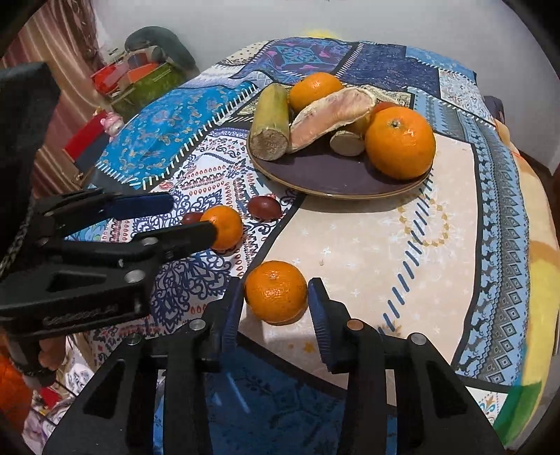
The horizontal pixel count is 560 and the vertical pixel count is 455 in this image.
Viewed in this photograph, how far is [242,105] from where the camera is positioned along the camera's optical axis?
0.290m

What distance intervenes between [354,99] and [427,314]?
0.175 m

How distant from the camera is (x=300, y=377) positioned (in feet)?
0.348

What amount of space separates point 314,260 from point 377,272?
0.149 feet

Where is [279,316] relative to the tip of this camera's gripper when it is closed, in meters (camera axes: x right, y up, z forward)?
(0.002, -0.010, -0.016)

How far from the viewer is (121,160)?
0.903 ft

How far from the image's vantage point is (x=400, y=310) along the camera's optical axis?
0.119 metres

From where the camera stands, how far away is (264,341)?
4.80 inches

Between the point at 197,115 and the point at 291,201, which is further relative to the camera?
the point at 197,115

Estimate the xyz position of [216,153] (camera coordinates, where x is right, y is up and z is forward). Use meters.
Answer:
(-0.065, 0.089, 0.229)

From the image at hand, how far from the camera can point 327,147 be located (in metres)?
0.204

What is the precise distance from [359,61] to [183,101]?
0.372 metres

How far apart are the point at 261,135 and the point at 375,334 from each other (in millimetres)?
165

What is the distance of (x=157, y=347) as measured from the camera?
6.3 cm

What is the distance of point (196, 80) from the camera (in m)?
0.382

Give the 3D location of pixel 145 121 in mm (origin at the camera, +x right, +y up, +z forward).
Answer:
(-221, 190, 289)

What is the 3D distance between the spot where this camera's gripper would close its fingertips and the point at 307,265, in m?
0.031

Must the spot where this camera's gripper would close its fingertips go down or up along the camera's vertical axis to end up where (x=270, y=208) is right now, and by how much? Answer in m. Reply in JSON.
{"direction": "up", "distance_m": 0.055}

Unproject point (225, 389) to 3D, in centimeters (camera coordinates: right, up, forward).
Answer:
(-2.9, -9.7, 10.5)

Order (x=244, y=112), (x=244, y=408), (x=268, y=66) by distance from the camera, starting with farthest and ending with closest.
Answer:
1. (x=268, y=66)
2. (x=244, y=112)
3. (x=244, y=408)

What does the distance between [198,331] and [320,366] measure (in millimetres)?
79

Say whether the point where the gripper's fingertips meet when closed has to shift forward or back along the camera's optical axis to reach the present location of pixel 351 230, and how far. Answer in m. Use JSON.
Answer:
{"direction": "forward", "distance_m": 0.024}

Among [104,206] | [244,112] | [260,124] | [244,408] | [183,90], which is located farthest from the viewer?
[183,90]

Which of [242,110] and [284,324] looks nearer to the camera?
[284,324]

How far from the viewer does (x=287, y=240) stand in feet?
0.524

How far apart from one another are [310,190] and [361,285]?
0.246ft

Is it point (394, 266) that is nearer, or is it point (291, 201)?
point (394, 266)
